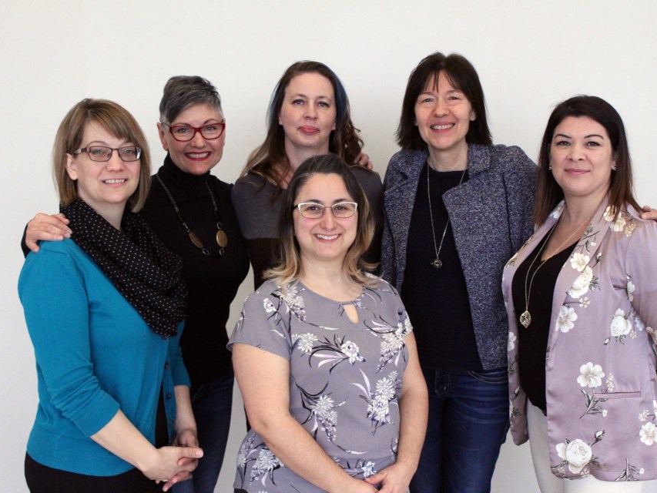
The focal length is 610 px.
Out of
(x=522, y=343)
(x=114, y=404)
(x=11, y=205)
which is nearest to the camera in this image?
(x=114, y=404)

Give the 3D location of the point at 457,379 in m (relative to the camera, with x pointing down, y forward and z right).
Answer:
(0.46, 2.11, 0.45)

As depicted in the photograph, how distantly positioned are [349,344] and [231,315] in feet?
5.91

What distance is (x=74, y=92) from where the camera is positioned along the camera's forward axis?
317 cm

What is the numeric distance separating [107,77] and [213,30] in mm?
631

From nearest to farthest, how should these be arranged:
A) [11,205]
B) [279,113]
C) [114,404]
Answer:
1. [114,404]
2. [279,113]
3. [11,205]

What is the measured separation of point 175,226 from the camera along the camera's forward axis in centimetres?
212

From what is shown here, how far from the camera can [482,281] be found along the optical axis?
2.05 m

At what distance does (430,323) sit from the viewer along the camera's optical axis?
210cm

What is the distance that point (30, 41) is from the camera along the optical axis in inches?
118

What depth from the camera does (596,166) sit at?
181 cm

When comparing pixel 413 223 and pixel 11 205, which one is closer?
pixel 413 223

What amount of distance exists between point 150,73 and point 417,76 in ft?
5.51

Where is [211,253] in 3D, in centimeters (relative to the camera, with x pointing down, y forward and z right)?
(3, 213, -41)

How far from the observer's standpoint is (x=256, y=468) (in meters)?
1.64

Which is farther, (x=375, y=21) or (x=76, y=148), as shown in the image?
(x=375, y=21)

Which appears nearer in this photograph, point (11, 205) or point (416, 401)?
point (416, 401)

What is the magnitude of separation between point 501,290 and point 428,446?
2.06ft

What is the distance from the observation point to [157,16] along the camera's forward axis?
3203 millimetres

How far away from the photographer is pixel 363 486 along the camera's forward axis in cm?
158

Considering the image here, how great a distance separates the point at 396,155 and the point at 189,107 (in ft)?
2.56

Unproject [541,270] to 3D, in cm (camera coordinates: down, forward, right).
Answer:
(8, 188, 66)

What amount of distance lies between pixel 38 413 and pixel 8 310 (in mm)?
1492
